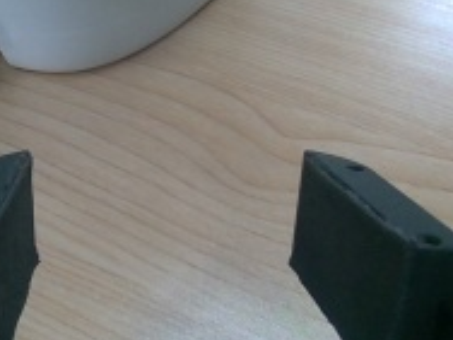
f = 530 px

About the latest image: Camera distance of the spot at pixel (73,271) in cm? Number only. 15.0
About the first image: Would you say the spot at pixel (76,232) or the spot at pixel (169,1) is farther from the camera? spot at pixel (169,1)
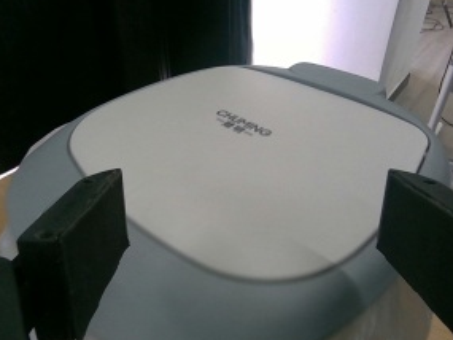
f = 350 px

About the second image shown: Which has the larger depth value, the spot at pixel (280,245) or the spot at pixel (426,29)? spot at pixel (426,29)
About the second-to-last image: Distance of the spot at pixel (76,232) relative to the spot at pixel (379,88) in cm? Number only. 12.2
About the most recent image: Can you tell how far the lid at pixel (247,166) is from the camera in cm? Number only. 15.9
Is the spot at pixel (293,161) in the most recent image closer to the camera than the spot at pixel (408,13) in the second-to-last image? Yes
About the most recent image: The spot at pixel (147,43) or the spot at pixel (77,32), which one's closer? spot at pixel (77,32)
